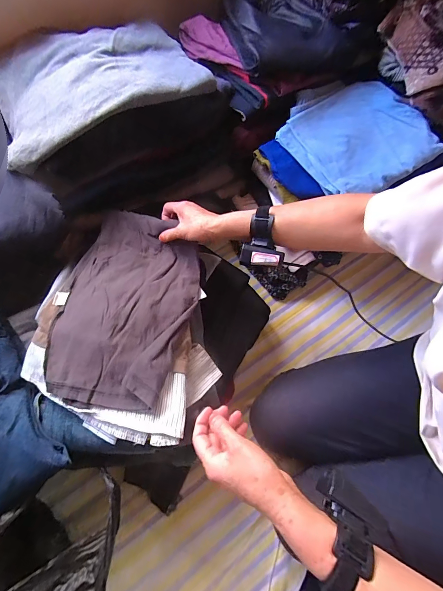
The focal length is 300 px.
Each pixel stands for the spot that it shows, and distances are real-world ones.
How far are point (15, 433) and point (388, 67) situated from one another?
1.011 m

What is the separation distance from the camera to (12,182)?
49.2 centimetres

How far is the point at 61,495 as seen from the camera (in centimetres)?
60.8

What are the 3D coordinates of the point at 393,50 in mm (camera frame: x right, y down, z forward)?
(368, -535, 616)

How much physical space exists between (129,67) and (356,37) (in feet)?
1.593

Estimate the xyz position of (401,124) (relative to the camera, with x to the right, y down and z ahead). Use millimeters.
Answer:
(370, -365, 622)

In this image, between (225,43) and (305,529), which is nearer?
(305,529)

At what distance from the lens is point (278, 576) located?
60.3 cm

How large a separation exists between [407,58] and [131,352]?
2.586 feet

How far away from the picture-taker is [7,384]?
1.556 feet

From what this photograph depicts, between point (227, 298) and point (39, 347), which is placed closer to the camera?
point (39, 347)

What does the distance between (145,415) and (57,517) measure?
32.7 centimetres

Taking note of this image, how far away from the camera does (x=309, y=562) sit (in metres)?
0.341

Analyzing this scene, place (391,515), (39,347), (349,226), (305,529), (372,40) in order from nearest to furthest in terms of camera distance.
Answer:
(305,529), (349,226), (39,347), (391,515), (372,40)

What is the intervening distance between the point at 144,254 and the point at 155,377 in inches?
9.25

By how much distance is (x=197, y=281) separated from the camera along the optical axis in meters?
0.557

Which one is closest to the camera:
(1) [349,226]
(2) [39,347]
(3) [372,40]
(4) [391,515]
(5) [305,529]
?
(5) [305,529]

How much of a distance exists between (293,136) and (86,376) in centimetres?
58.9

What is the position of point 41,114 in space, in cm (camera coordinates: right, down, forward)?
(-33.0, -33.4, 47.9)

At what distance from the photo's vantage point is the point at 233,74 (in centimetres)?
59.7

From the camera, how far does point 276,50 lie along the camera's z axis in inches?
21.37

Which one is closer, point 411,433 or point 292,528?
point 292,528

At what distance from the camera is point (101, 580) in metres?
0.445
